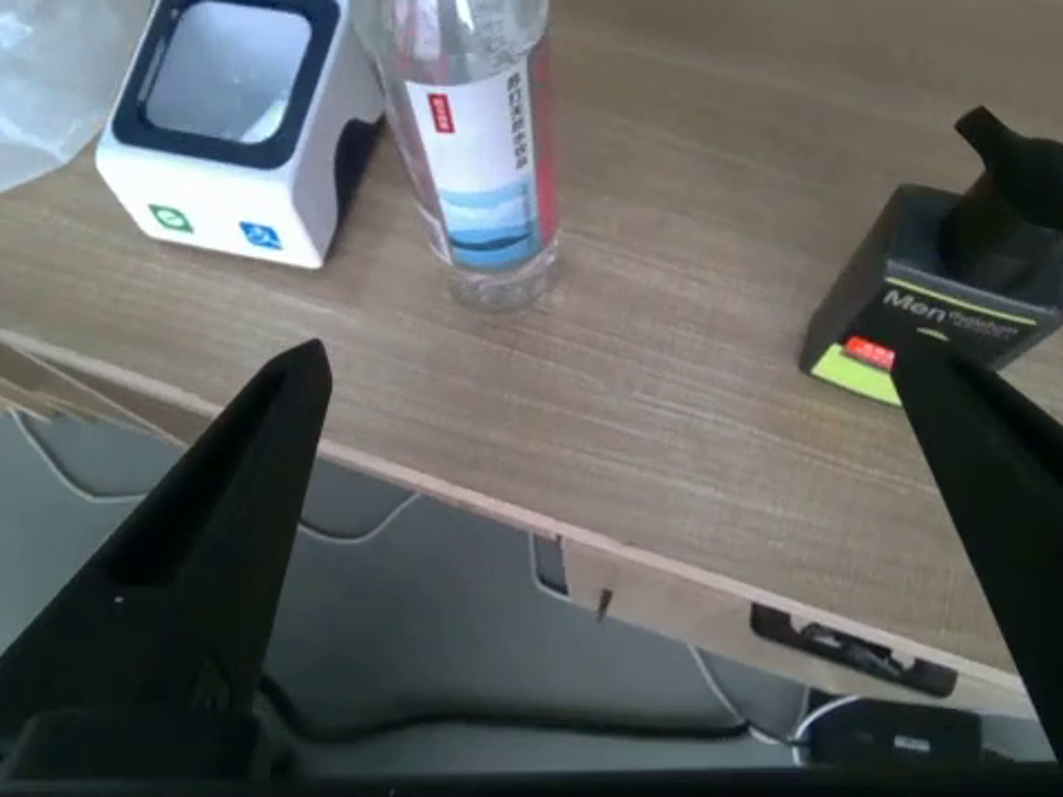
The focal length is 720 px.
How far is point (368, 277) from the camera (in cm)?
35.7
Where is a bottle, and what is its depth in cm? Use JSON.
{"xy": [960, 273], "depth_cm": 24.2}
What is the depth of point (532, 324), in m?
0.350
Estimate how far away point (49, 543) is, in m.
0.956
